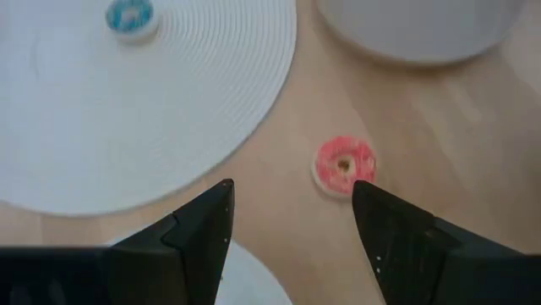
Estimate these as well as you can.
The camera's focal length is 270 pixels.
- Looking at the gripper, is the tiny red-pink donut seen at (346, 165) off to its left or its right? Tell me briefly.
- Looks like right.
- Work out how far the tiny red-pink donut seen at (346, 165) is from the camera's viewpoint. Tell me briefly.
- Depth: 21 cm.
